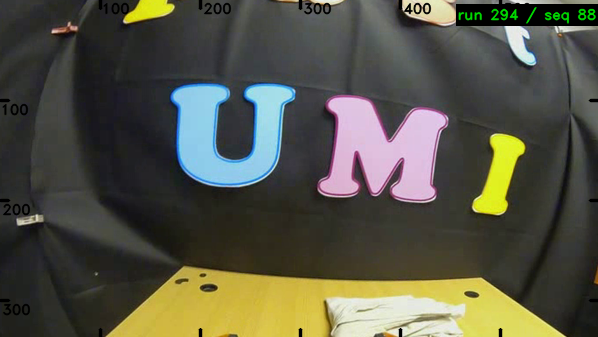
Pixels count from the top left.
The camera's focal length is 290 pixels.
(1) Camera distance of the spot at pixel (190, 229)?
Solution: around 720 mm
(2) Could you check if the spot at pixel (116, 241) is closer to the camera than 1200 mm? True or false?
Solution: true
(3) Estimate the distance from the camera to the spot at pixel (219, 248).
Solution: around 734 mm
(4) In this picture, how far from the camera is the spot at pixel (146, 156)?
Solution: around 676 mm
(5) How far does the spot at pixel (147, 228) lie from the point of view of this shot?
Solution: around 716 mm
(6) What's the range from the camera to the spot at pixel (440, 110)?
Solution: around 656 mm
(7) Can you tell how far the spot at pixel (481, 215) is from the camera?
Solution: around 688 mm
